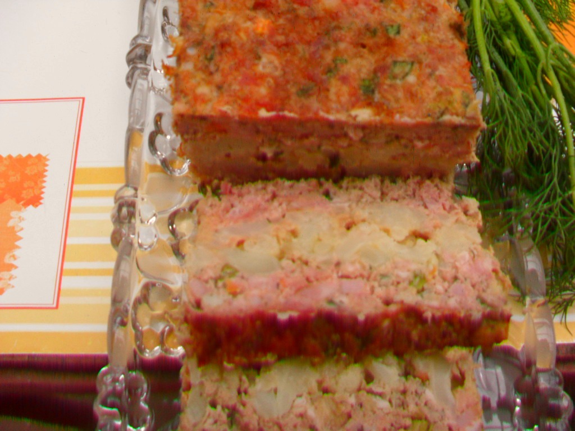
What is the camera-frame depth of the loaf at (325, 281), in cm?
21.8
